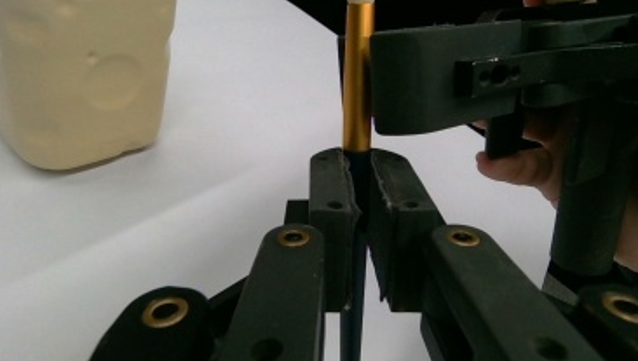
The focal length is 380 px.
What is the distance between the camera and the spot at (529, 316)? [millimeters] 53
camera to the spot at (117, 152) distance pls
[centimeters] 23.9
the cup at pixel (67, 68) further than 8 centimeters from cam yes
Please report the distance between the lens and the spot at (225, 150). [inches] 11.5
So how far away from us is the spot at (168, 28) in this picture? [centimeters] 20.6
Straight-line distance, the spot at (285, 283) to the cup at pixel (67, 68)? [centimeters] 17.8
